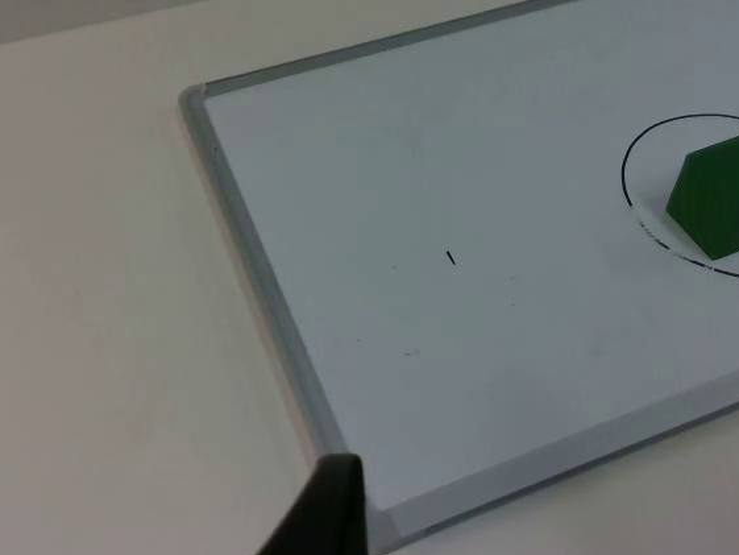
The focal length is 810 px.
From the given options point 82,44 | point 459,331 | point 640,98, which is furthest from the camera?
point 82,44

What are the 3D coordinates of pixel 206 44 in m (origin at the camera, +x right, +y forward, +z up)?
(-0.133, 0.667, 0.190)

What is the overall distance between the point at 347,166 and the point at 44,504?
28.6 cm

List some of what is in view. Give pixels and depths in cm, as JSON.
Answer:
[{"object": "circle", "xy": [642, 222], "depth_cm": 51.9}, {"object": "white table", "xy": [88, 288], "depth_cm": 50.0}, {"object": "green cube", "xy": [731, 195], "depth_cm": 46.9}]

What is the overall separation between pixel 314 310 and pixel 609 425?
179mm

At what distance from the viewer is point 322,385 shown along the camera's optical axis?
1.463 ft

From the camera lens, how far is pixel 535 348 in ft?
1.503

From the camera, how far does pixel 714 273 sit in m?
0.490

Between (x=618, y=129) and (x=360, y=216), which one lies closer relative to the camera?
(x=360, y=216)

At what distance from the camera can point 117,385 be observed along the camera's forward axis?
45.3 centimetres

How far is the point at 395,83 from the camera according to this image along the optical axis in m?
0.622

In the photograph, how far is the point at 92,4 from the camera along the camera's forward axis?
2.229 ft

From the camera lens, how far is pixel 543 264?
1.637 feet

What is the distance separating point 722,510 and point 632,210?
0.206m

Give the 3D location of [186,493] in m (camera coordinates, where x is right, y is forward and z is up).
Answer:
(-0.092, 0.409, -0.109)

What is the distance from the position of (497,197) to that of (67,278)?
0.279 m

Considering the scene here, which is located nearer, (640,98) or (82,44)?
(640,98)

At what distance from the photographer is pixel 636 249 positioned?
504 mm
